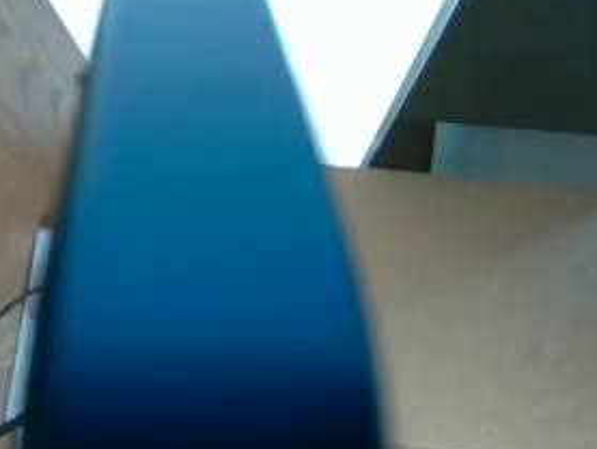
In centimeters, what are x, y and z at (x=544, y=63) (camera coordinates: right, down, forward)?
(34.4, -23.1, 109.2)

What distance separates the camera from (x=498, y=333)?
3.538ft

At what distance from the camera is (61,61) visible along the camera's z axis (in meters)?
0.698

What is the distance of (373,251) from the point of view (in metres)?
1.096

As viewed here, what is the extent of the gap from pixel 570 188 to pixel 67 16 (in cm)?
77.6

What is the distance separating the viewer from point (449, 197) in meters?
1.114

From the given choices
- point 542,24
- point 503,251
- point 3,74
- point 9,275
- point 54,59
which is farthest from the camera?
point 503,251

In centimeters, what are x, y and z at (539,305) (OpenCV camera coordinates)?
(33.6, 11.6, 108.6)

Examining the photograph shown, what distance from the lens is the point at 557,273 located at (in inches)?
43.07

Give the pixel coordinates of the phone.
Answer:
[207,268]

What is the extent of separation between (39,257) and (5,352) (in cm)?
10.7

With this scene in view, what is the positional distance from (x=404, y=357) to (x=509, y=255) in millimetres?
213

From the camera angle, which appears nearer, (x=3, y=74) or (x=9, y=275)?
(x=3, y=74)

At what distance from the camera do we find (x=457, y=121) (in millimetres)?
1259

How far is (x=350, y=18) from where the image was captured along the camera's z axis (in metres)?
0.658

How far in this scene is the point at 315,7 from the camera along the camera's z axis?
2.097ft

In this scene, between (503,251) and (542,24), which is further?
(503,251)

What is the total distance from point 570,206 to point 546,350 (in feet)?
0.698
